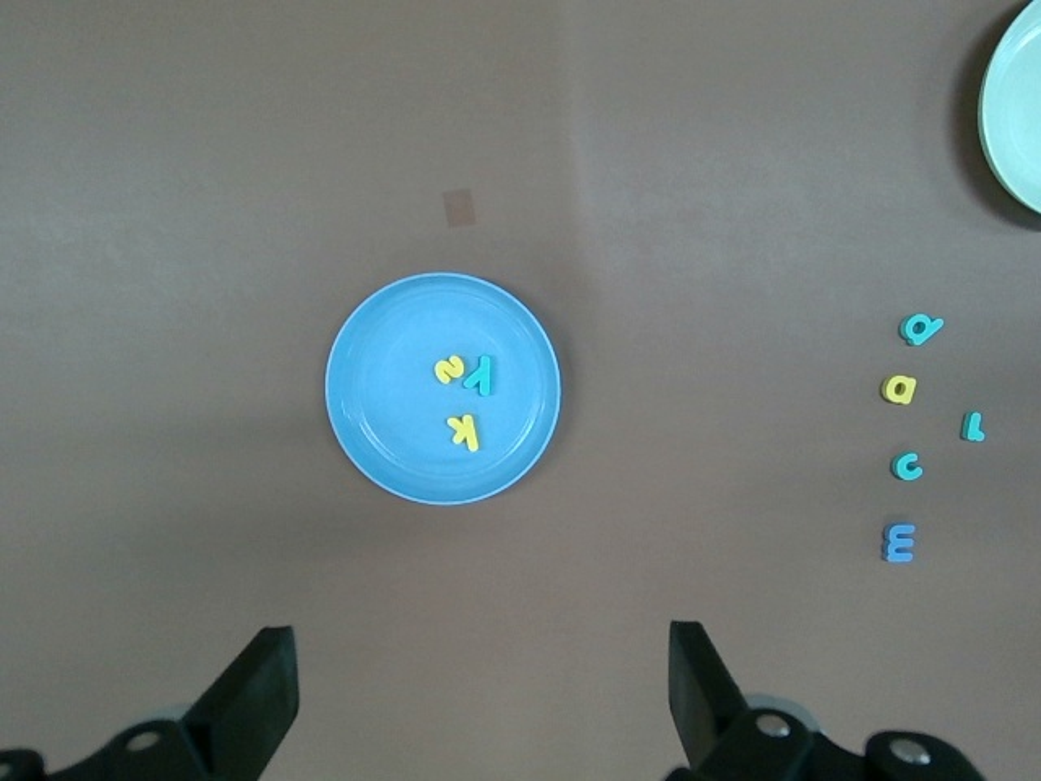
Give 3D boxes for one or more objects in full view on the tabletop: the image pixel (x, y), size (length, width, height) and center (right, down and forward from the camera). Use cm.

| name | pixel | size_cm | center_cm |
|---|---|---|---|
| blue plate | [441, 388] | [19.3, 19.3, 2.0] | [-6.6, 0.0, 54.6] |

